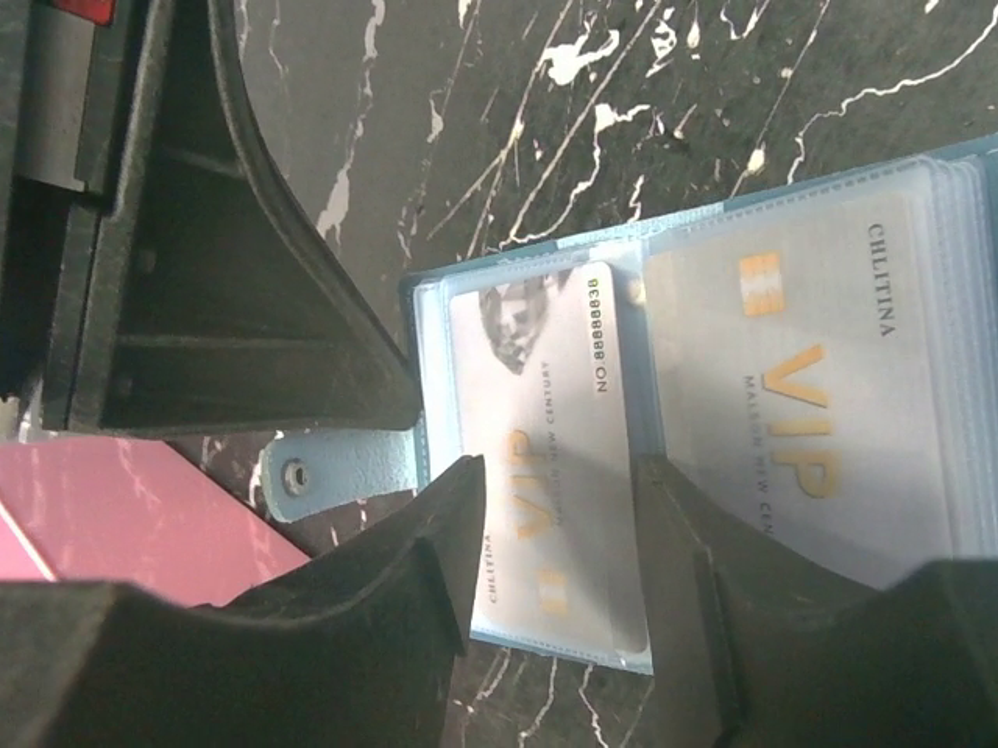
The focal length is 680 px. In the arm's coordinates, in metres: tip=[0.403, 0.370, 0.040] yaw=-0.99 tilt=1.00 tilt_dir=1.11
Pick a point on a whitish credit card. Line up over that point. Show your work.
Whitish credit card: pixel (541, 419)
Where the gripper would land: (558, 455)
Error right in the picture ≈ -0.004 m
Error up in the picture ≈ 0.008 m
Picture right, in the arm's axes = (cos(yaw), sin(yaw)) = (cos(-0.99), sin(-0.99)) = (0.549, -0.836)
Picture up, in the arm's axes = (-sin(yaw), cos(yaw)) = (0.836, 0.549)
Move = error right × picture right + error up × picture up = -0.004 × (0.549, -0.836) + 0.008 × (0.836, 0.549) = (0.004, 0.008) m
New position = tip + move = (0.403, 0.370) + (0.004, 0.008) = (0.407, 0.378) m
Distance to move = √(0.004² + 0.008²) = 0.009 m
Already lined up (within 0.02 m)? 0.009 < 0.02, so yes
